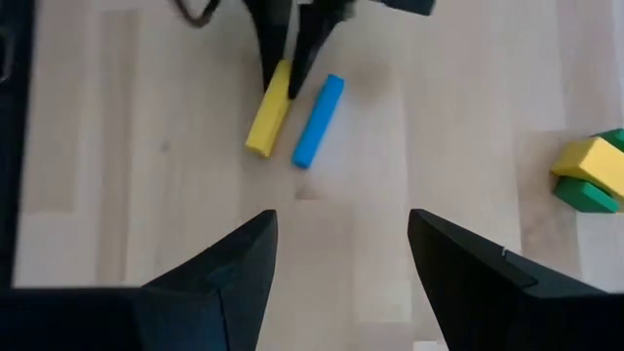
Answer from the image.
Input: Lateral offset direction of the green block at (577, 191) relative to the TCP: left or right?
A: right
B: left
Output: A
Input: Is the fingertip distance to the blue bar at (332, 89) shorter than 3 inches?
A: Yes
B: No
Output: B
Input: If we only count the gripper's forward direction, how far is the green block at (577, 191) from the fingertips?
A: 9.9 inches
B: 5.0 inches
C: 2.5 inches
Output: B
